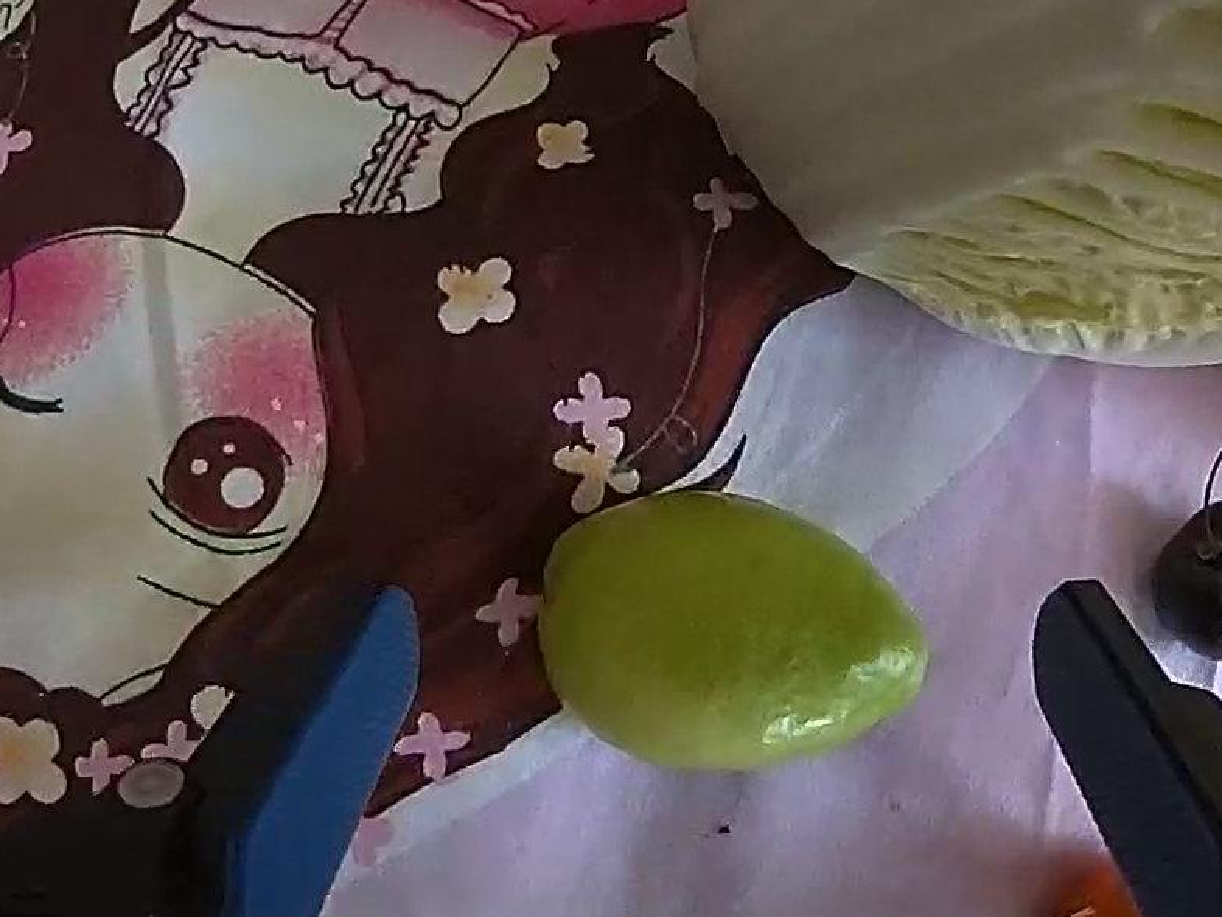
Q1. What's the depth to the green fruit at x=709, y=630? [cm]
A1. Estimated at 12.5 centimeters.

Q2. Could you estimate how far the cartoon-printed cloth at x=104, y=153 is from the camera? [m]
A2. It's about 0.144 meters away.

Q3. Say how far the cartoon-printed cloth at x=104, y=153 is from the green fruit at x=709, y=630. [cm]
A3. Approximately 13.2 centimeters.

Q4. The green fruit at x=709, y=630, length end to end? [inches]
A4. 2.2 inches end to end.

